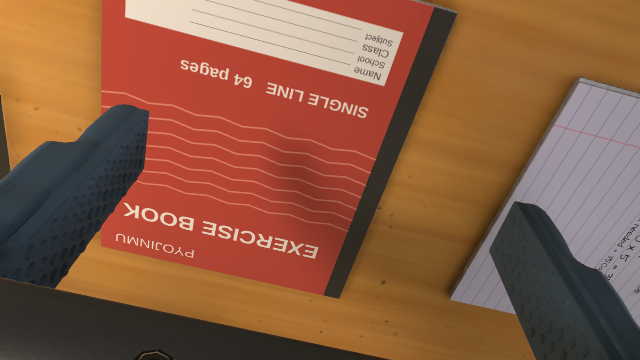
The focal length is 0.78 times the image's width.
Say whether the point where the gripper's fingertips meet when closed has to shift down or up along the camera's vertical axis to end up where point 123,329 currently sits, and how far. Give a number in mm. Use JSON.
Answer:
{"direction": "down", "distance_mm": 17}

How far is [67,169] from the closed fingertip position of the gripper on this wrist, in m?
0.073

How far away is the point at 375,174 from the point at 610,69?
130 mm

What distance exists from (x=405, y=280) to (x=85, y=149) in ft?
0.870

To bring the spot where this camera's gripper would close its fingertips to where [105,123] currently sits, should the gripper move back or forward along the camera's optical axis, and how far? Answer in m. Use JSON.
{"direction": "back", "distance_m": 0.024}

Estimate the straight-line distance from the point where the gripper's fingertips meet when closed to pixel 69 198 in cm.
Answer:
7.5

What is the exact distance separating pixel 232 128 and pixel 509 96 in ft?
0.488

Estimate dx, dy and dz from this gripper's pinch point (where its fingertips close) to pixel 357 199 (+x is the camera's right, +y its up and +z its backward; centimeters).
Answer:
(1.9, -1.0, -14.6)

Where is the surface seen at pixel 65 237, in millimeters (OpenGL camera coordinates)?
(-52, -12, -102)

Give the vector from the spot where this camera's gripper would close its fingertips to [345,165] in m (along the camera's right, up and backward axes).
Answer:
(0.012, 0.010, -0.133)

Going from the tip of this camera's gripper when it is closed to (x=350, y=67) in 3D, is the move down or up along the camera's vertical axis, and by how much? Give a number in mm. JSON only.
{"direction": "up", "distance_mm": 58}

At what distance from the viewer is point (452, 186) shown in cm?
29.6

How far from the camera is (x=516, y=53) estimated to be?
0.248m

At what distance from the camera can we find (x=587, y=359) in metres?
0.105

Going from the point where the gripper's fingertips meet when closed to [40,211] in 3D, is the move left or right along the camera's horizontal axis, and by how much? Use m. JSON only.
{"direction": "left", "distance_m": 0.056}

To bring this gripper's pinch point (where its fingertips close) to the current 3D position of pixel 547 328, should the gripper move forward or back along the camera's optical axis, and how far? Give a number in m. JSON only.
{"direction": "back", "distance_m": 0.033}

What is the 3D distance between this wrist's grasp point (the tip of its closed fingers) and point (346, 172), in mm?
136

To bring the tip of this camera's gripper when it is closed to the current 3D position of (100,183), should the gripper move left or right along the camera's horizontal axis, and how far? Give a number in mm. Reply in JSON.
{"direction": "left", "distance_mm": 53}

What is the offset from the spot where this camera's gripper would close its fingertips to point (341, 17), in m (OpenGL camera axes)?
(0.007, 0.079, -0.085)

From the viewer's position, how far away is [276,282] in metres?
0.344
